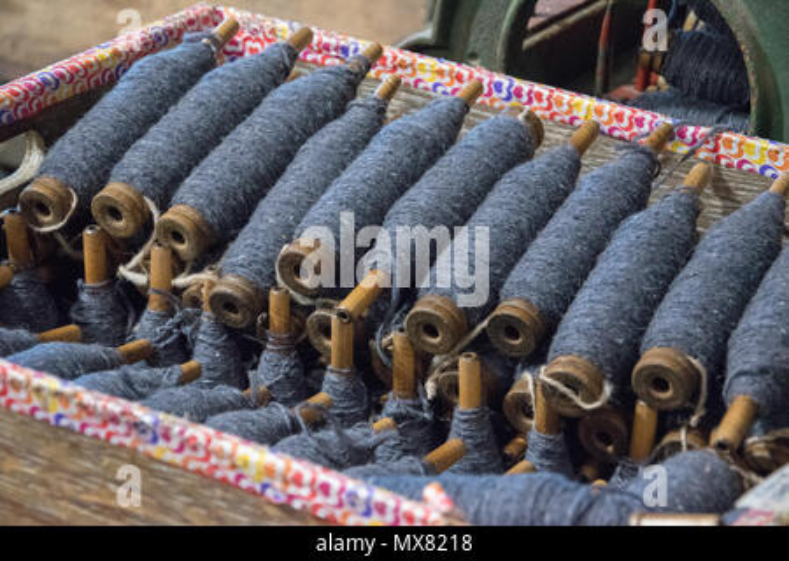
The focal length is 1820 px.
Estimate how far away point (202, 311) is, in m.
1.03
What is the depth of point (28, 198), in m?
1.04
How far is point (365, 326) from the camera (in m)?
0.99
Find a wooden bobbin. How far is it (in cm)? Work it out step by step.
Pixel: (665, 379)
Endpoints: (635, 369), (696, 390)
Apparent span = √((696 - 635)² + (390 - 369)²) = 65 px
Real span ≈ 3.1 cm
Depth = focal length · real span / apparent span = 1820 · 3.1 / 65 = 86.8 cm
